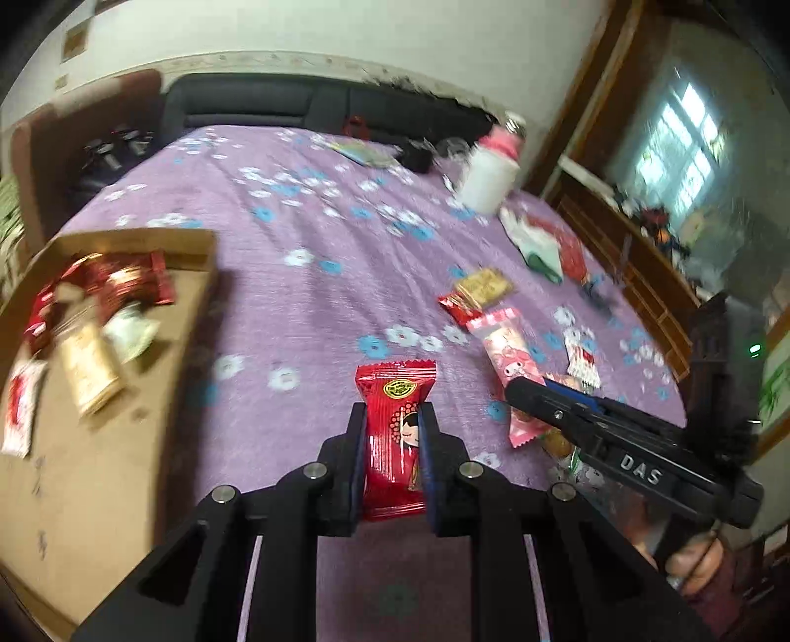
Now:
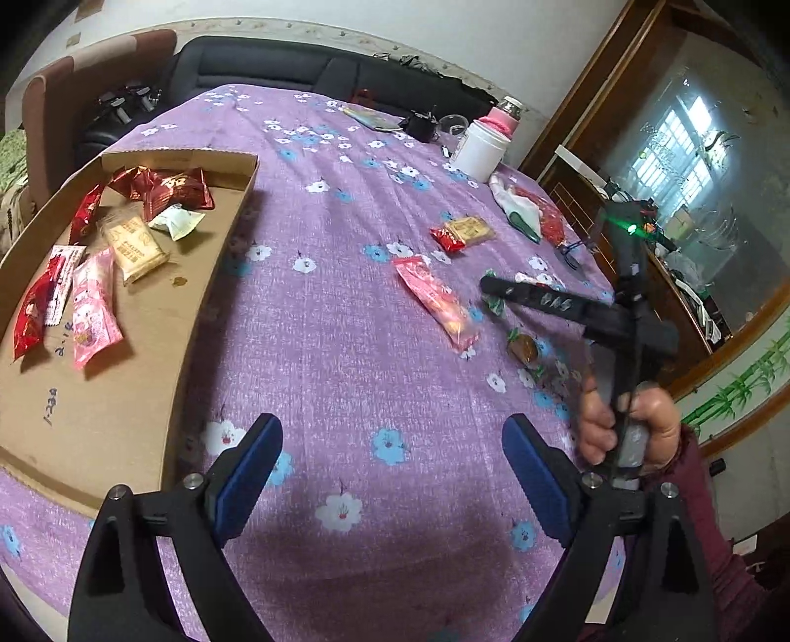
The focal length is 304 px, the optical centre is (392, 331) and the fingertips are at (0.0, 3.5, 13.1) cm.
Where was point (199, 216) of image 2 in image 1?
[151, 324]
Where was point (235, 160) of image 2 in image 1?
[193, 238]
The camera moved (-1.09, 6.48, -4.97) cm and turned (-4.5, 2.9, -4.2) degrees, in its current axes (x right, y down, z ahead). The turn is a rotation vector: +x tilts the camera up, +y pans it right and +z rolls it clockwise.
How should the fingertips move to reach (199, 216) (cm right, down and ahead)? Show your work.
Same point in image 1: (151, 324)
Lens distortion: too large to triangulate
Estimated depth: about 19.2 cm
Right of the camera: about -15.3 cm
Down from the camera: about -9.2 cm
Offset = (right, down, depth) - fingertips = (-15.3, -9.2, 19.2) - (0.0, 3.5, 13.1) = (-15.3, -12.7, 6.1) cm
Is that point where the fingertips would close? no
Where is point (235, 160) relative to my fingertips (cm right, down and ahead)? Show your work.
Same point in image 1: (193, 238)
Lens distortion: noticeable, but triangulation still works here
Without the rotation = (193, 238) rotated by (4.5, -2.9, 4.2) degrees = (173, 191)
Disparity in x = 173 - 235 = -62 px
Pixels from centre = 173 - 392 = -219 px
Depth = (focal length * move right - pixels from centre * move ahead) / disparity = (304 * (-1.09) - (-219) * (-4.97)) / (-62) = (-331.36 - 1088.43) / (-62) = -1419.79 / (-62) = 22.9 cm
Right of the camera: about -15.2 cm
Down from the camera: about -16.5 cm
Offset = (right, down, depth) - fingertips = (-15.2, -16.5, 22.9) - (0.0, 3.5, 13.1) = (-15.2, -20.0, 9.8) cm
Is that point where the fingertips would close? no
